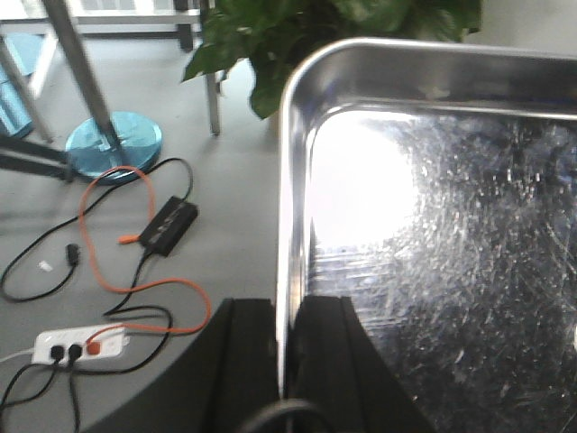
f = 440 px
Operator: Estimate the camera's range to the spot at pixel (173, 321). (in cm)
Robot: Close to 112.1 cm.
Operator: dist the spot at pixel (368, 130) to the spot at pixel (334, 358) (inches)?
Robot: Looks like 4.9 in.
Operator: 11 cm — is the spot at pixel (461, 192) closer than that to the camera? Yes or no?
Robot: No.
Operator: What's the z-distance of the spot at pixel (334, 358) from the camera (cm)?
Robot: Maybe 8.9 cm.
